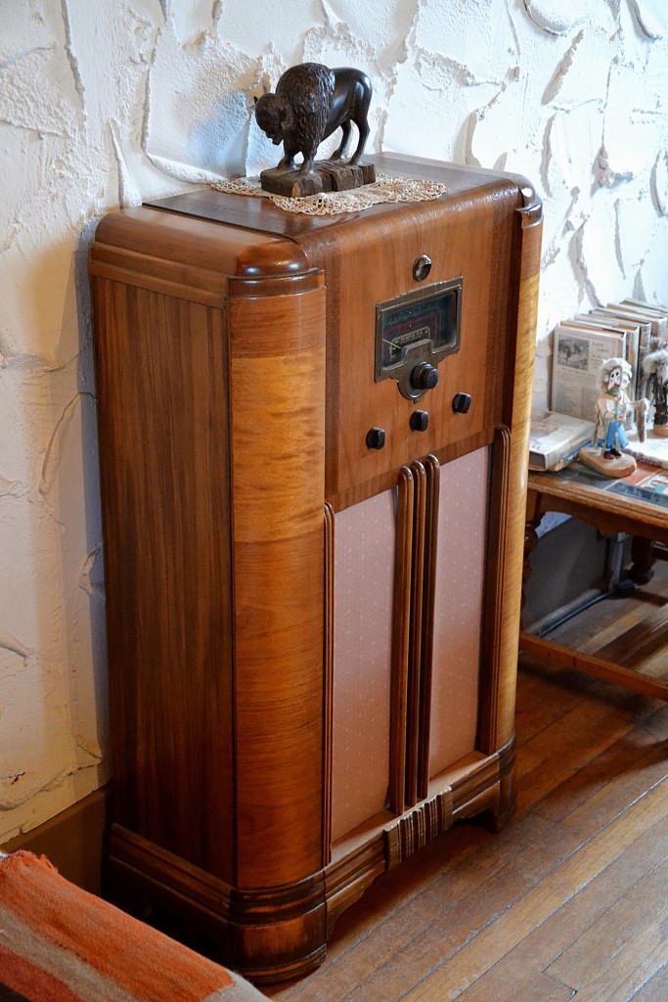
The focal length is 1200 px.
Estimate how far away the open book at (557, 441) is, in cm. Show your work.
Edge pixels: (529, 438), (593, 438)
Physical span ≈ 15.8 cm
Apparent span = 593 - 529 = 64 px
Distance from the camera = focal length × physical span / apparent span = 1200 × 15.8 / 64 = 296.2 cm
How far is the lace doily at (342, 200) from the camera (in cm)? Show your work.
Edge pixels: (215, 190), (445, 185)
Physical span ≈ 37.4 cm
Apparent span = √((445 - 215)² + (190 - 185)²) = 230 px
Distance from the camera = focal length × physical span / apparent span = 1200 × 37.4 / 230 = 195.1 cm
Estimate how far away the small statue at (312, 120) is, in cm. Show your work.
Edge pixels: (310, 63), (310, 193)
Physical span ≈ 21.3 cm
Apparent span = 193 - 63 = 130 px
Distance from the camera = focal length × physical span / apparent span = 1200 × 21.3 / 130 = 196.6 cm
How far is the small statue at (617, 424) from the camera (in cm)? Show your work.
Edge pixels: (627, 361), (599, 474)
Physical span ≈ 28.0 cm
Apparent span = √((627 - 599)² + (474 - 361)²) = 116 px
Distance from the camera = focal length × physical span / apparent span = 1200 × 28.0 / 116 = 289.7 cm
